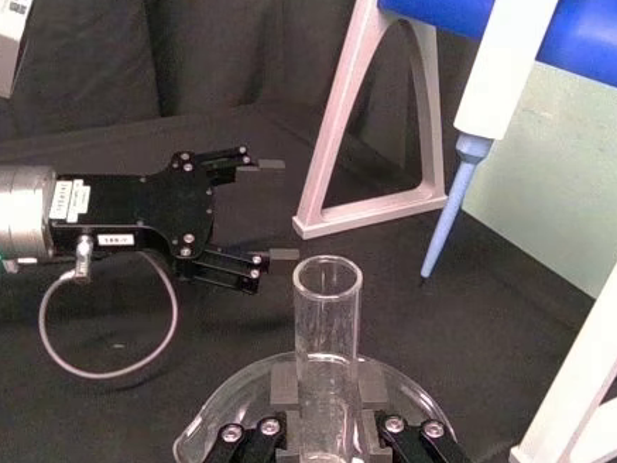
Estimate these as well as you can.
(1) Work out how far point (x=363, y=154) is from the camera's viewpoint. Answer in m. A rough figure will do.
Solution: Roughly 0.68 metres.
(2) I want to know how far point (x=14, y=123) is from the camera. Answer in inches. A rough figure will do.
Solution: Somewhere near 27 inches.
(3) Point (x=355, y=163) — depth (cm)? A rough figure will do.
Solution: About 65 centimetres from the camera.
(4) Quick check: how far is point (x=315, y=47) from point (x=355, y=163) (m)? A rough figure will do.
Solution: It's about 0.23 metres.
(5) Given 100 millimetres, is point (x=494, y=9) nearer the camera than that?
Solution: No
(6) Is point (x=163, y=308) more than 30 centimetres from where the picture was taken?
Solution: Yes
